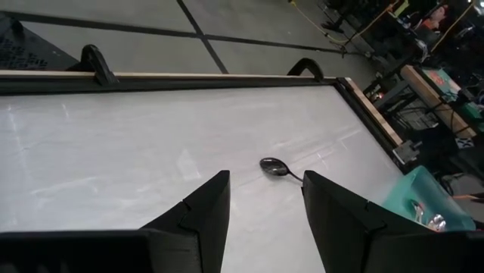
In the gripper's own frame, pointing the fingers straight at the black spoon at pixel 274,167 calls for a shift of 4 cm right and 15 cm down.
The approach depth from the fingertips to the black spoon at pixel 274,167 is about 31 cm.
